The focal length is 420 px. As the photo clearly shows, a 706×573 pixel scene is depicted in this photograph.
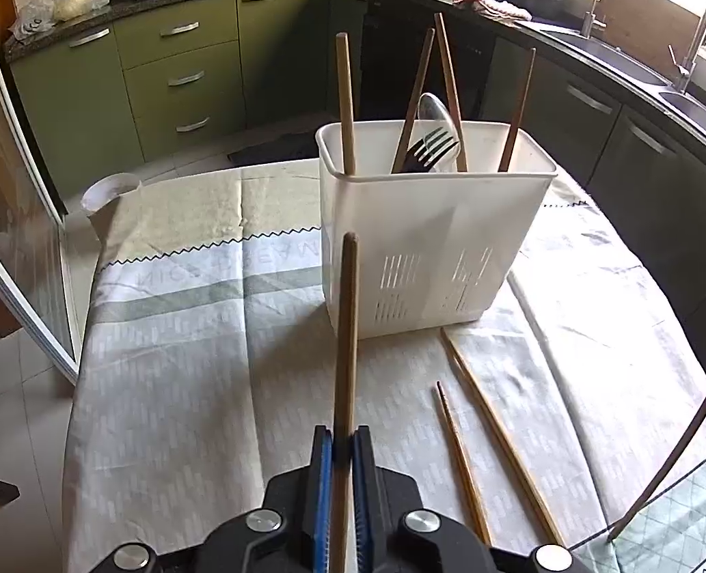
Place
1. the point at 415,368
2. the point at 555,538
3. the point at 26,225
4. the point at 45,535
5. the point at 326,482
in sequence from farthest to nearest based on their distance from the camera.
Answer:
the point at 26,225
the point at 45,535
the point at 415,368
the point at 555,538
the point at 326,482

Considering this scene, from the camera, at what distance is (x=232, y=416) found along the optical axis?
28.4 centimetres

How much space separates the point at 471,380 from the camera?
31.4 cm

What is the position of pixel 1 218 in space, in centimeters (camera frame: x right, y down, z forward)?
(-85.8, -20.1, 76.2)

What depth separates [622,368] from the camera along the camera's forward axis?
1.091 ft

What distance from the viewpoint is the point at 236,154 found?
1.78 m

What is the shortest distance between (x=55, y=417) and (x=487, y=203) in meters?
1.24

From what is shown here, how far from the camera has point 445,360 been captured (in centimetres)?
32.7

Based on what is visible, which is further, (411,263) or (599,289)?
(599,289)

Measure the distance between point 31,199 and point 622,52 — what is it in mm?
2017

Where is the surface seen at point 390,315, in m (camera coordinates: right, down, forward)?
(0.028, 0.022, 0.313)

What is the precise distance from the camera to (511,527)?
24.1 cm

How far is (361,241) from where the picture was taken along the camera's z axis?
0.807ft

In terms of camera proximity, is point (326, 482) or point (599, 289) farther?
point (599, 289)

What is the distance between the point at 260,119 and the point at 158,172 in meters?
0.51

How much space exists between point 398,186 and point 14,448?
1.29 m

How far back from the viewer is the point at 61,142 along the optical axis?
1.29 m
